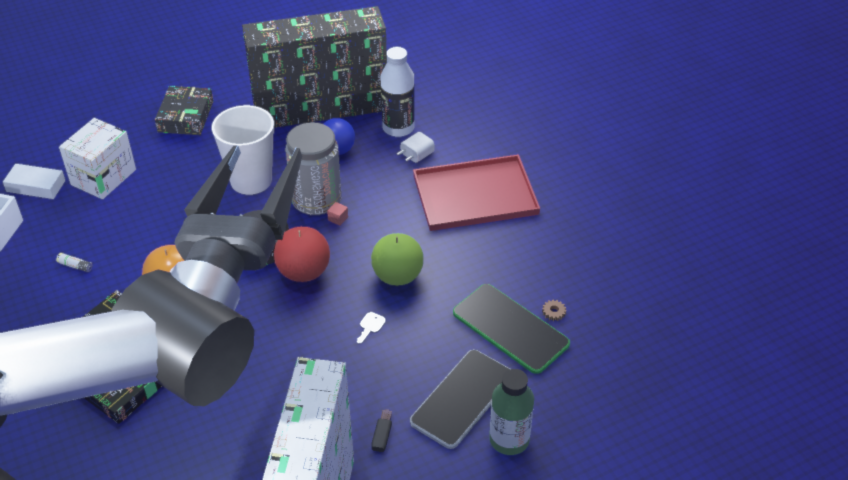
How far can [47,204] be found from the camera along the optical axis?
1.68m

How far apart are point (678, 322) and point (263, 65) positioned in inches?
28.48

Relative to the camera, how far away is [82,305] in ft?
5.06

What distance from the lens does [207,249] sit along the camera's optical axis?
116.7 cm

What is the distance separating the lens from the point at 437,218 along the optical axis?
5.425ft

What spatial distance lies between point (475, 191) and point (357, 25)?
31.2 centimetres

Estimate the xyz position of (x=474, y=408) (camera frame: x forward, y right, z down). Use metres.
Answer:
(1.412, 0.063, 0.212)

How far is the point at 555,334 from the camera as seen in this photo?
1.50 meters

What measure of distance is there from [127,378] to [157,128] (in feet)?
2.59

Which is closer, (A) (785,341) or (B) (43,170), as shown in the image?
(A) (785,341)

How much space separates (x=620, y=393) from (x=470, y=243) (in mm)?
323

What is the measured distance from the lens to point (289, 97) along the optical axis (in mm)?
1764

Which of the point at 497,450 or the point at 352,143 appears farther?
the point at 352,143

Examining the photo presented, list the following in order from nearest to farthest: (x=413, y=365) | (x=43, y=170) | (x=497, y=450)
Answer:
(x=497, y=450), (x=413, y=365), (x=43, y=170)

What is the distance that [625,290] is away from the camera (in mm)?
1559

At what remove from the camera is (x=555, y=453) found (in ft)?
4.51

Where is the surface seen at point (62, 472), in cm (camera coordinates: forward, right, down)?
(135.9, -43.7, 28.1)
